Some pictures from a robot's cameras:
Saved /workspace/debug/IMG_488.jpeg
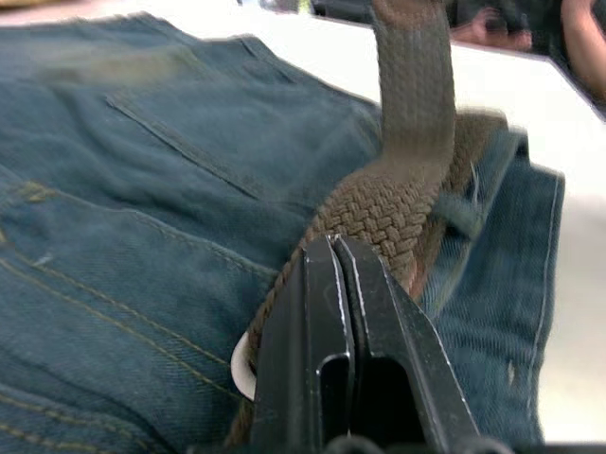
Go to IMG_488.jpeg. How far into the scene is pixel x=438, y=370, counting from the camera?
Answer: 59 millimetres from the camera.
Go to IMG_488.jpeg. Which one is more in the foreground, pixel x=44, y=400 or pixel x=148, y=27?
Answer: Pixel x=44, y=400 is closer.
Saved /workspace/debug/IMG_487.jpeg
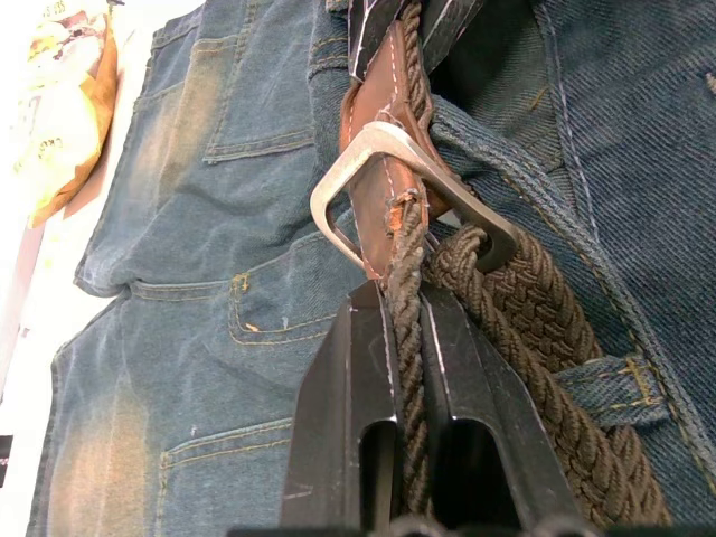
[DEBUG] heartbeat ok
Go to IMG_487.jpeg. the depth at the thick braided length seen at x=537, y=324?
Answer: Somewhere near 88 millimetres.
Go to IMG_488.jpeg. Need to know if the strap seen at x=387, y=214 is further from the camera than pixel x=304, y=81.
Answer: no
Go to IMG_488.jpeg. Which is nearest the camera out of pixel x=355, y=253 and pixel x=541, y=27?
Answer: It looks like pixel x=355, y=253 is nearer.
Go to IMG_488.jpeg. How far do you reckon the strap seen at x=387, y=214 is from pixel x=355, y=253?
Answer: Close to 39 millimetres.
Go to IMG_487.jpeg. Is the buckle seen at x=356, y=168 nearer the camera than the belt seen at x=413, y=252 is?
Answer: no
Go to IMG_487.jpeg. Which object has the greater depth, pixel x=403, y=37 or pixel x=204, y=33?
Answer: I think pixel x=204, y=33.
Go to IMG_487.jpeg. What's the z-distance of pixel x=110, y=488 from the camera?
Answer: Approximately 264 millimetres.
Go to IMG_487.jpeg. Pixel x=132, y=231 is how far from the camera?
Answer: Approximately 341 millimetres.
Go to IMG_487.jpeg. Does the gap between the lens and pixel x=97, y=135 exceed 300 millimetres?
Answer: yes
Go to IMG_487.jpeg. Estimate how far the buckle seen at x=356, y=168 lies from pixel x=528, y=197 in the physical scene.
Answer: I get 41 millimetres.
